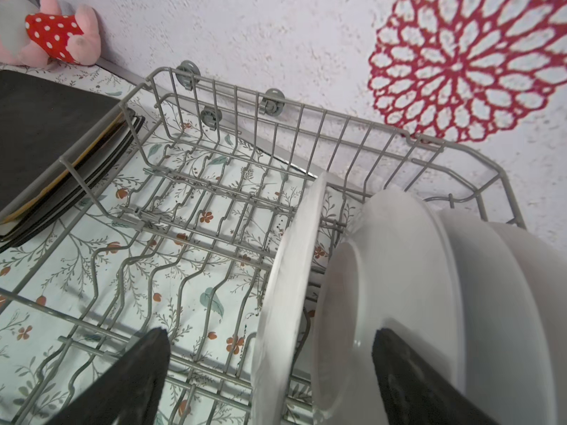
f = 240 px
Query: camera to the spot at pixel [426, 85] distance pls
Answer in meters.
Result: Estimated at 0.267 meters.
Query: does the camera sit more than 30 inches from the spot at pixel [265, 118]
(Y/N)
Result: N
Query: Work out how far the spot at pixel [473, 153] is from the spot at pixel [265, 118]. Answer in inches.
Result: roughly 10.5 inches
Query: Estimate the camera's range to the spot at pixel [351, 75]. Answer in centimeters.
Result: That's 29.4 centimeters.
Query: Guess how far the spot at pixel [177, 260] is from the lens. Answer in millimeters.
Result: Roughly 260 millimeters from the viewpoint.
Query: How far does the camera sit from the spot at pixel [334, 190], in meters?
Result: Depth: 0.348 meters.
